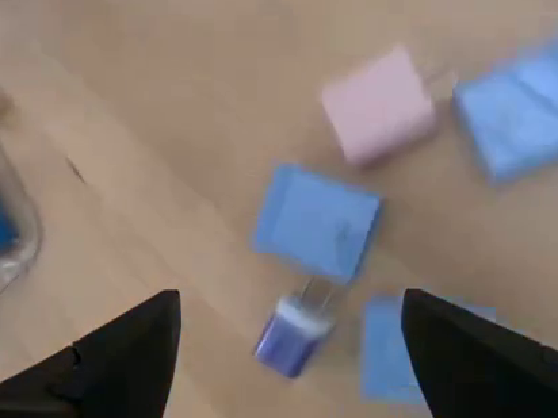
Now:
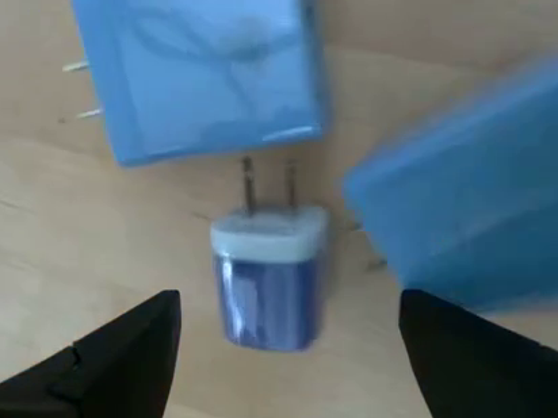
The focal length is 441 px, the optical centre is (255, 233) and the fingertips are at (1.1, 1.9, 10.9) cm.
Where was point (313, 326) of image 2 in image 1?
[301, 369]
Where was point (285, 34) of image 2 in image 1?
[360, 233]
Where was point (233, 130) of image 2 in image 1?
[314, 258]
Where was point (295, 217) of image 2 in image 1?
[321, 315]
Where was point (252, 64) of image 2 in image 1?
[338, 244]
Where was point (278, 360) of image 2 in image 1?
[271, 380]
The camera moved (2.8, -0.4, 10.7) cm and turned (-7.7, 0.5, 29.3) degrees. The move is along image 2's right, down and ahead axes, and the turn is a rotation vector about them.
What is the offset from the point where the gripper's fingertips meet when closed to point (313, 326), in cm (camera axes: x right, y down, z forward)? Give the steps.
Same point in image 1: (301, 369)
Lens distortion: small
Without the rotation = (301, 369) rotated by (7.7, -0.5, -29.3) degrees = (340, 271)
Shift in y = 271 - 326 = -55 px
Pixels from centre = 271 - 233 = 38 px
Depth = (focal length × move down - pixels from centre × move ahead) / shift = (441 × (-0.4) - 38 × 10.7) / (-55) = (-176.4 - 406.6) / (-55) = -583 / (-55) = 10.6 cm
Right of the camera = (x - centre x) × depth / focal length = (313 - 255) × 10.6 / 441 = 1.4 cm
Down from the camera = (y - centre y) × depth / focal length = (326 - 233) × 10.6 / 441 = 2.2 cm
From the fingertips = (right, down, depth) - fingertips = (1.4, 2.2, 10.6) - (1.1, 1.9, 10.9) = (0.3, 0.3, -0.3) cm
Is that point where the fingertips would close? yes
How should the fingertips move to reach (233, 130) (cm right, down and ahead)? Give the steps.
Same point in image 1: (314, 258)
Lens distortion: small
Without the rotation = (314, 258) rotated by (7.7, -0.5, -29.3) degrees = (300, 170)
Shift in x = 300 - 233 = 67 px
Pixels from centre = 300 - 255 = 45 px
Depth = (focal length × move right - pixels from centre × move ahead) / shift = (441 × 2.8 - 45 × 10.7) / 67 = (1234.8 - 481.5) / 67 = 753.3 / 67 = 11.2 cm
Right of the camera = (x - centre x) × depth / focal length = (233 - 255) × 11.2 / 441 = -0.6 cm
Down from the camera = (y - centre y) × depth / focal length = (130 - 233) × 11.2 / 441 = -2.6 cm
From the fingertips = (right, down, depth) - fingertips = (-0.6, -2.6, 11.2) - (1.1, 1.9, 10.9) = (-1.7, -4.5, 0.3) cm
Is that point where the fingertips would close? no
